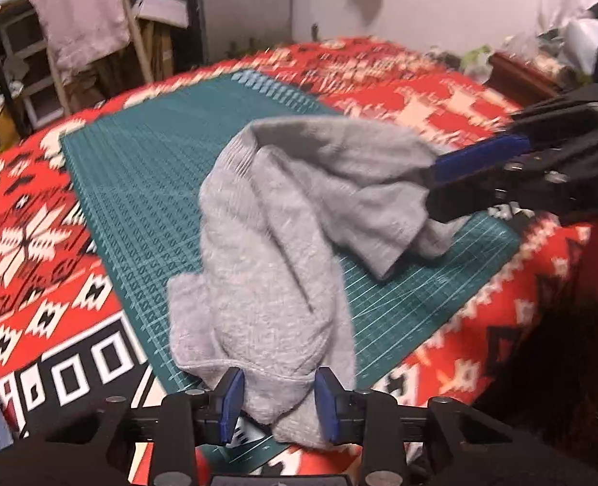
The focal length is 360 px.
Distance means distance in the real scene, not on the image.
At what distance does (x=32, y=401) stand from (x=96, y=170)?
24.7cm

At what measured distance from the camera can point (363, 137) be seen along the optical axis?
0.743ft

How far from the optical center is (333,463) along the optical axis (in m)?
0.160

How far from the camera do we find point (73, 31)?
0.866 metres

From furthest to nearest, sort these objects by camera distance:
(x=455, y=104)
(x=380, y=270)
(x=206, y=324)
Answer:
1. (x=455, y=104)
2. (x=380, y=270)
3. (x=206, y=324)

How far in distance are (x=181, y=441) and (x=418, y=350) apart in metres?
0.176

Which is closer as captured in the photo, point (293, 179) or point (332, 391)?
point (332, 391)

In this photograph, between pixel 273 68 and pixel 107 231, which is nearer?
pixel 107 231

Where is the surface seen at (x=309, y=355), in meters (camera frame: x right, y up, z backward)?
(0.005, -0.054, -0.168)

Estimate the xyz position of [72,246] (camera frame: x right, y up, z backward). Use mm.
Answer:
(-190, 2, -259)

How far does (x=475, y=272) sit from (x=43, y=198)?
1.351 feet

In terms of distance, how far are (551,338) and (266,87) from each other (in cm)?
44.3

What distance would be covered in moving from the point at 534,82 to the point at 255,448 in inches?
39.83

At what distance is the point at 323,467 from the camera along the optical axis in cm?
15.9

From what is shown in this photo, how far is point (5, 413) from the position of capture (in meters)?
0.157

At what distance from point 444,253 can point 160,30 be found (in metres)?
1.773

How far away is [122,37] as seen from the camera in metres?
0.988

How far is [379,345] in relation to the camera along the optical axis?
211 mm

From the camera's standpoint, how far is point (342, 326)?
198 millimetres

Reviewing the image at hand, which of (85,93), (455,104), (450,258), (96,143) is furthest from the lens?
(85,93)

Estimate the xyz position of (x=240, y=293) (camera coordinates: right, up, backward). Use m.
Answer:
(-0.031, -0.026, -0.187)

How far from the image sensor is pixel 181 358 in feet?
0.594

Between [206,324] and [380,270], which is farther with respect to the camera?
[380,270]
